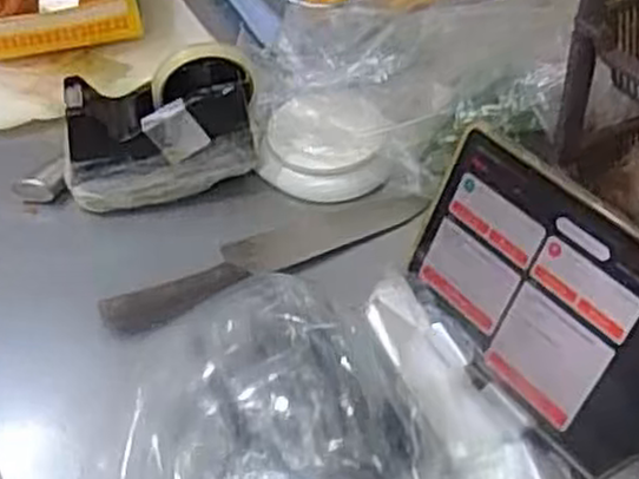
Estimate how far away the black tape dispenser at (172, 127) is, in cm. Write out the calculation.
Edges: (64, 127), (252, 127)
Actual span parallel to the image plane: about 16.1 cm
Span in pixels = 252 - 64 = 188 px
Focal length: about 870 px
Distance from the camera = focal length * actual span / span in pixels = 870 * 16.1 / 188 = 74.5 cm
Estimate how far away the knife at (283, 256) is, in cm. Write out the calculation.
Edges: (103, 323), (415, 196)
Actual span parallel to the image plane: about 28.1 cm
Span in pixels = sqrt((415 - 103)^2 + (323 - 196)^2) = 337 px
Distance from the camera = focal length * actual span / span in pixels = 870 * 28.1 / 337 = 72.5 cm
